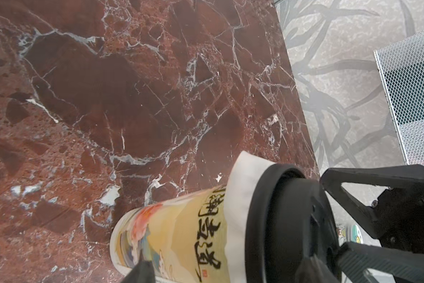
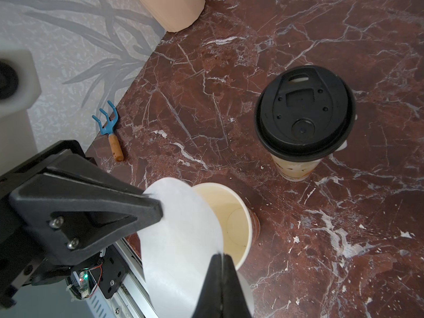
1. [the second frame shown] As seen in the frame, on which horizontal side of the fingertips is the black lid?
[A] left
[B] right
B
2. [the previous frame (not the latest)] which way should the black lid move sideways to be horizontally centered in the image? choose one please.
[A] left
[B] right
A
